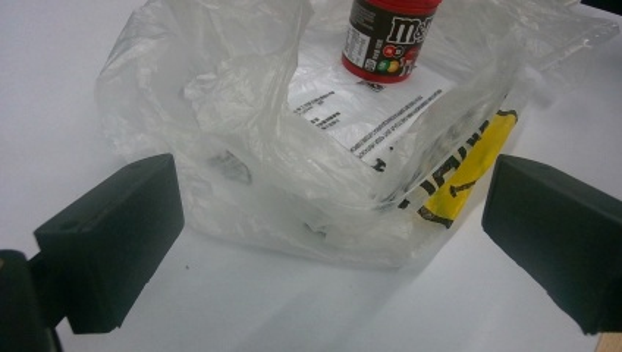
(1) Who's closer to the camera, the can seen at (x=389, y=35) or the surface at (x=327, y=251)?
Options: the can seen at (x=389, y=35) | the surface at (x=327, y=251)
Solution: the surface at (x=327, y=251)
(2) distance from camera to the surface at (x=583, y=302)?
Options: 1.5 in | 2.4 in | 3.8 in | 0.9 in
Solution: 2.4 in
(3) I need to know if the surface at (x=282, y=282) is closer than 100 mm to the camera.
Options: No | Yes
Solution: No
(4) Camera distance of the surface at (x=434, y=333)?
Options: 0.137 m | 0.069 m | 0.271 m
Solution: 0.137 m
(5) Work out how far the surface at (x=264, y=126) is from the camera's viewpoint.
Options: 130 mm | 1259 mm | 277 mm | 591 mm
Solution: 130 mm
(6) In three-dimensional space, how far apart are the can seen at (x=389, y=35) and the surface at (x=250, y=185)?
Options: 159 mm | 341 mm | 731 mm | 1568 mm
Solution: 159 mm
